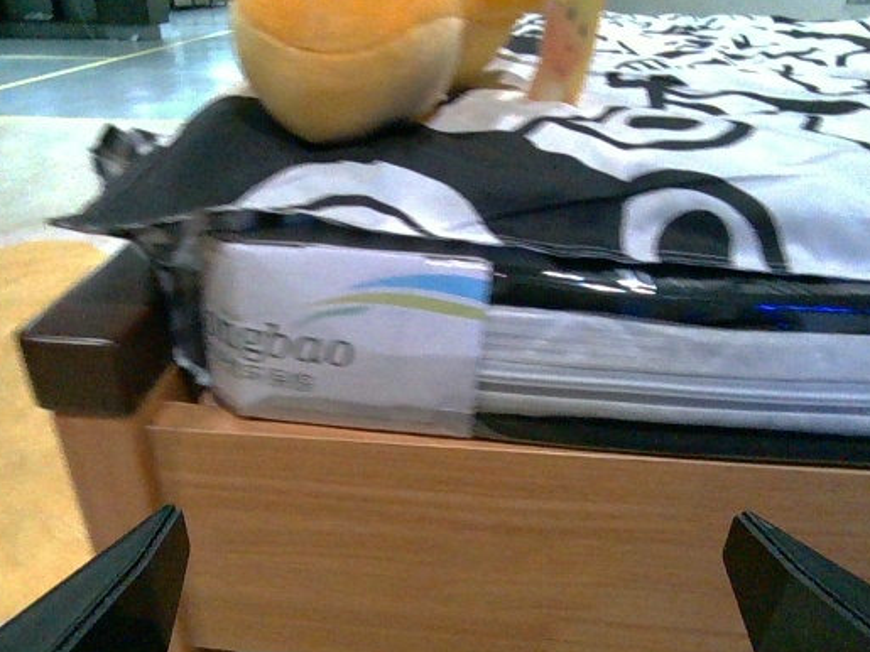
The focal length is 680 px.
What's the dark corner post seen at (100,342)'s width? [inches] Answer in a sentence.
It measures about 2.4 inches.
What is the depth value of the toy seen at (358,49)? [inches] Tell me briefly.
About 10.2 inches.
